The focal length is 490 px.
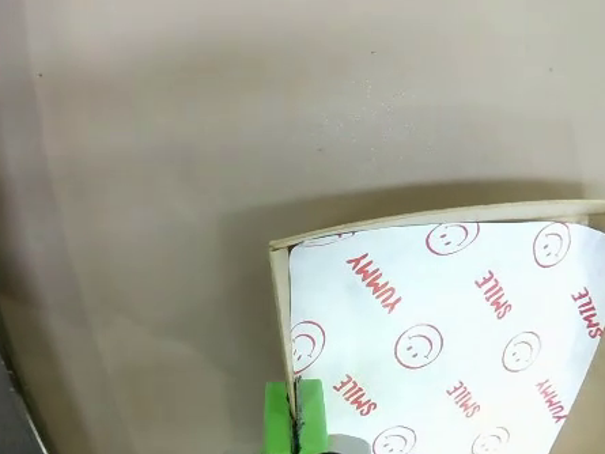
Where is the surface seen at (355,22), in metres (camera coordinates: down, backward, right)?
(-0.063, -0.142, 0.017)

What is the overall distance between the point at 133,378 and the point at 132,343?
0.014m

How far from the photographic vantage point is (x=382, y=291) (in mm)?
149

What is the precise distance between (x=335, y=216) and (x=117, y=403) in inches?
4.08

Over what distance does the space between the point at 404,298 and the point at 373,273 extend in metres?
0.014

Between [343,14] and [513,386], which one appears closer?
[343,14]

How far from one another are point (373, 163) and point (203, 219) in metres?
0.056

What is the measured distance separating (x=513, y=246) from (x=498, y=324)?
0.092 feet

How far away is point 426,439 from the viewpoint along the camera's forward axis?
0.168 m

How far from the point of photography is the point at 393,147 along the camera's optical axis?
0.152m

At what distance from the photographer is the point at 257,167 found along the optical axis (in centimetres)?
15.0

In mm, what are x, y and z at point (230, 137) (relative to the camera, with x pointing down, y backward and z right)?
(-27, -147, -22)

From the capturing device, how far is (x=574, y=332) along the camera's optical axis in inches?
6.47

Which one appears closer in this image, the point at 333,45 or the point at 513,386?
the point at 333,45

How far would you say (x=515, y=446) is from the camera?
17.7 centimetres

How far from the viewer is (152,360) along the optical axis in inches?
6.35

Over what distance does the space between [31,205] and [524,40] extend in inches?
6.79

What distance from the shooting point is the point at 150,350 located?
160mm

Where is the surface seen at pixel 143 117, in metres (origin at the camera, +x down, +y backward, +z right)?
(-0.034, -0.142, -0.048)

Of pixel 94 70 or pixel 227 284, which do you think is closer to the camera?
pixel 94 70

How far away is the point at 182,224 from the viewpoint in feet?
0.496
